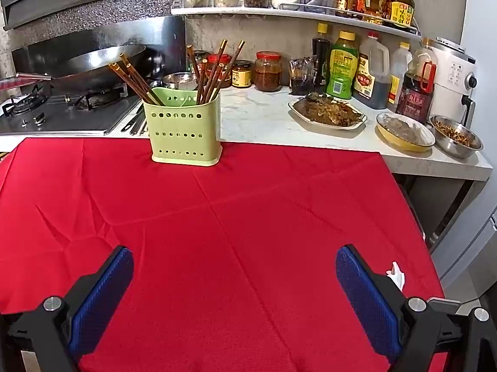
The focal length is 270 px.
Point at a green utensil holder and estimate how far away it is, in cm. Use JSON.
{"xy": [183, 129], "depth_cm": 48.1}
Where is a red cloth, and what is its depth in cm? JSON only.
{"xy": [235, 313], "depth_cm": 29.1}
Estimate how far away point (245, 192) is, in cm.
46.6
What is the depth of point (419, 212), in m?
0.919
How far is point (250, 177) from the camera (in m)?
0.495
